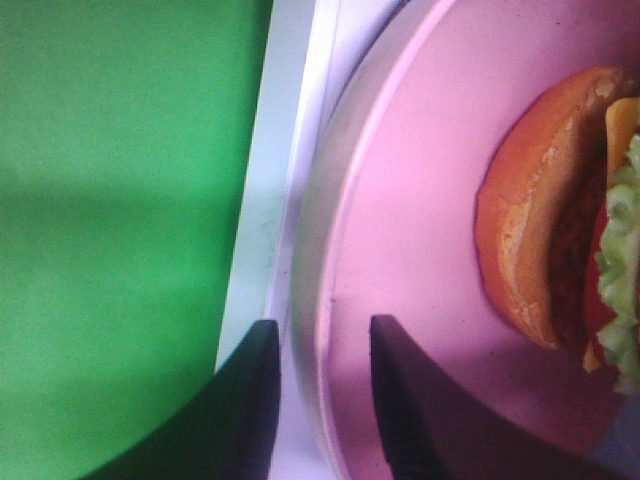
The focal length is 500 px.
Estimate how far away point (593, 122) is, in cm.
17.0
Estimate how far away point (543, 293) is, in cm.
17.2
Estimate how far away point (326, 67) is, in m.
0.144
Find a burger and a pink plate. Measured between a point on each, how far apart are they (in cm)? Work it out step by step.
Burger: at (545, 210), depth ≈ 16.6 cm
Pink plate: at (400, 200), depth ≈ 16.3 cm
Offset in the image plane ≈ 4.8 cm
Depth offset = 16.6 − 16.3 = 0.3 cm
Distance = √(offset in the image plane² + depth offset²) = √(4.8² + 0.3²) = 4.8 cm
